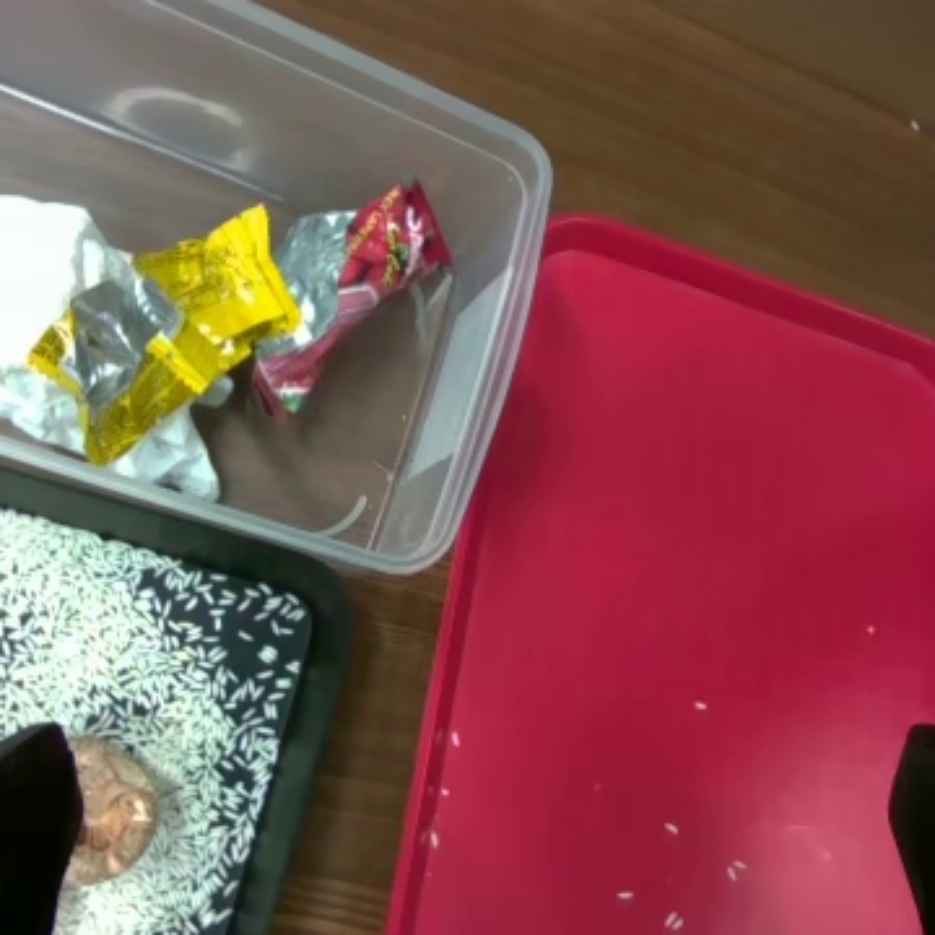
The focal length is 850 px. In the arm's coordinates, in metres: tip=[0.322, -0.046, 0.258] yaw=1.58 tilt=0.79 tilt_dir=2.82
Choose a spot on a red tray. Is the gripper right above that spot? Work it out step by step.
Red tray: at (712, 627)
Going straight down, the gripper lands at: (280, 725)
Gap right in the picture ≈ 0.205 m
Gap up in the picture ≈ 0.047 m
Picture right, in the arm's axes = (cos(yaw), sin(yaw)) = (cos(1.58), sin(1.58)) = (-0.009, 1.000)
Picture up, in the arm's axes = (-sin(yaw), cos(yaw)) = (-1.000, -0.009)
Move = gap right * picture right + gap up * picture up = 0.205 * (-0.009, 1.000) + 0.047 * (-1.000, -0.009) = (-0.049, 0.205) m
Target = tip + move = (0.322, -0.046) + (-0.049, 0.205) = (0.273, 0.159) m
Length of the move = sqrt((-0.049)^2 + 0.205^2) = 0.211 m
Lined up (within 0.02 m)? 0.211 >= 0.02, so no
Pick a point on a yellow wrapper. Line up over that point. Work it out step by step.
Yellow wrapper: at (216, 274)
Going straight down, the gripper lands at: (280, 725)
Gap right in the picture ≈ -0.041 m
Gap up in the picture ≈ 0.172 m
Picture right, in the arm's axes = (cos(yaw), sin(yaw)) = (cos(1.58), sin(1.58)) = (-0.009, 1.000)
Picture up, in the arm's axes = (-sin(yaw), cos(yaw)) = (-1.000, -0.009)
Move = gap right * picture right + gap up * picture up = -0.041 * (-0.009, 1.000) + 0.172 * (-1.000, -0.009) = (-0.172, -0.043) m
Target = tip + move = (0.322, -0.046) + (-0.172, -0.043) = (0.150, -0.089) m
Length of the move = sqrt((-0.172)^2 + (-0.043)^2) = 0.177 m
Lined up before the move (within 0.02 m)? 0.177 >= 0.02, so no
